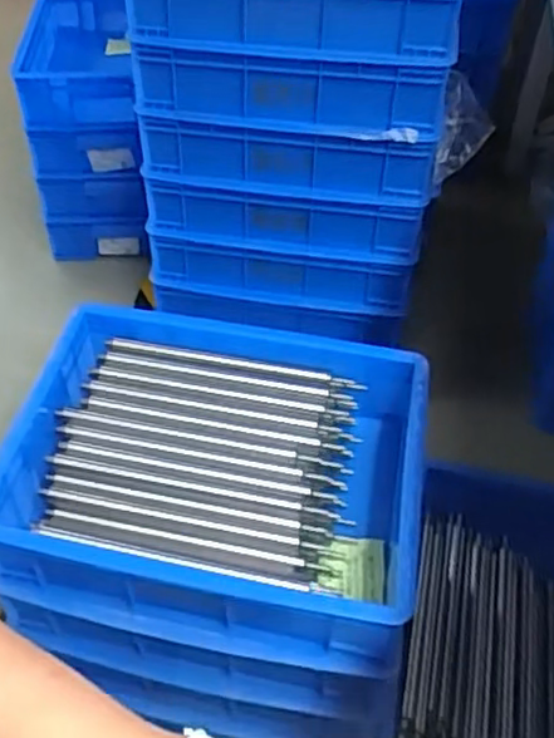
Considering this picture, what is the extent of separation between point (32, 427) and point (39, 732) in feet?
1.901

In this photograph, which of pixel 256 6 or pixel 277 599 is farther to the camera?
pixel 256 6

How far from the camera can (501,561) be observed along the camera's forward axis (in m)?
1.104

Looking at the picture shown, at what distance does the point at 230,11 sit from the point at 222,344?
0.388m

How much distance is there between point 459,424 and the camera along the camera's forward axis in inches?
53.70

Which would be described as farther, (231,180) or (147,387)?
(231,180)

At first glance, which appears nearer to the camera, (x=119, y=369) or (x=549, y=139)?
(x=119, y=369)

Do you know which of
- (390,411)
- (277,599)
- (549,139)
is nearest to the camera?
(277,599)

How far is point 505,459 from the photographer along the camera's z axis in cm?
128.8

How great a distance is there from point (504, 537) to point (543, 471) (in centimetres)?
16.7

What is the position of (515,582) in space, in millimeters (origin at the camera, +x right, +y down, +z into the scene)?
(306, 273, 1098)

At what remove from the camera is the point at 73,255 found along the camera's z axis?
5.102 ft

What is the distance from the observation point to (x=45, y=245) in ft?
5.108

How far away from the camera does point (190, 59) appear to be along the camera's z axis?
94.3cm

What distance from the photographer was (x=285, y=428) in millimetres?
838

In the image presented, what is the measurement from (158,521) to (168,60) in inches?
21.92

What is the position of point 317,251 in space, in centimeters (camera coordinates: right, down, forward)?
(5.6, -16.8, 113.1)

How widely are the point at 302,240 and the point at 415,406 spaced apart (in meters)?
0.368

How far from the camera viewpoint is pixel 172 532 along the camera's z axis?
0.781 metres

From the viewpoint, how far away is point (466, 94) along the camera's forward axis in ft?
4.657

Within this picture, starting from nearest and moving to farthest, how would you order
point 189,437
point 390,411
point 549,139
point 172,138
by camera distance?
point 189,437, point 390,411, point 172,138, point 549,139

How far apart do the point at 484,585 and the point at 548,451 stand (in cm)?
28.4

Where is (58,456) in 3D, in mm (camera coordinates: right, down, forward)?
(-222, 88, 807)
